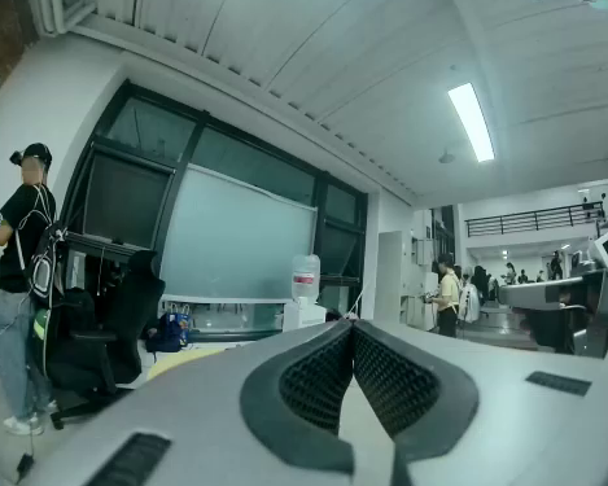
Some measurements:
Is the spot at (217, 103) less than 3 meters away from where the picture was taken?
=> yep
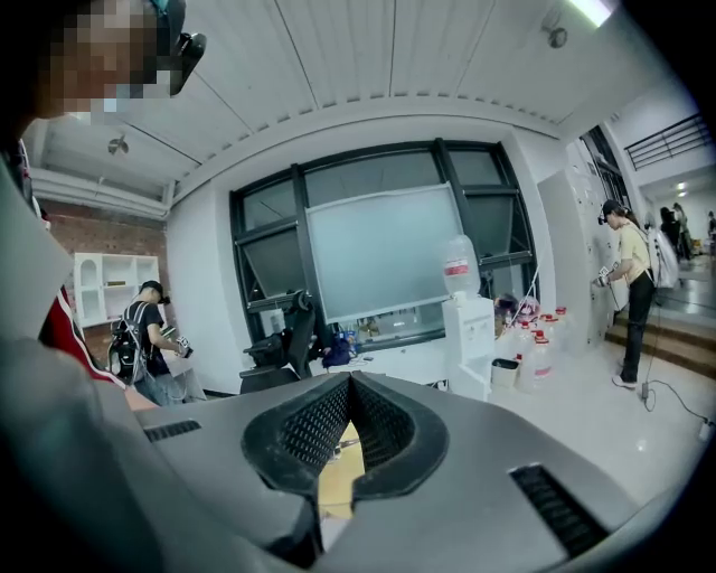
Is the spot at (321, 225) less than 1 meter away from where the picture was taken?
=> nope
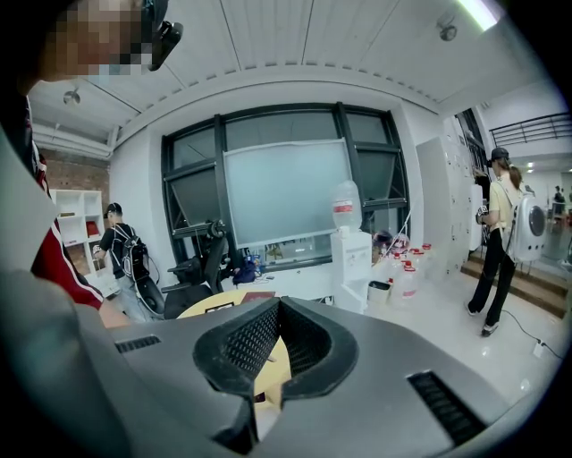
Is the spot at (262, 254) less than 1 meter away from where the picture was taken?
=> nope
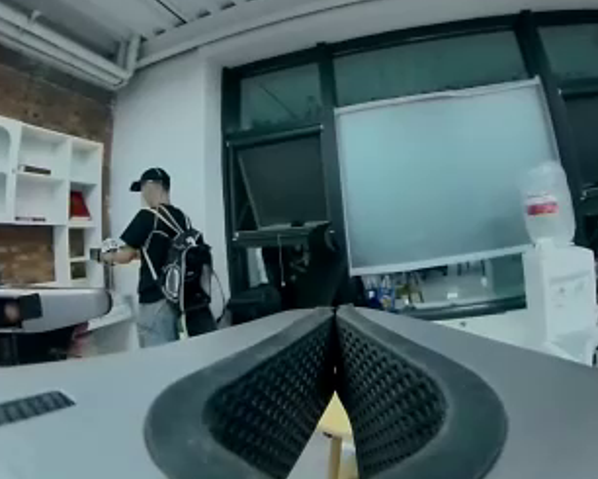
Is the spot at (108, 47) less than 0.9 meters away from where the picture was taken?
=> nope
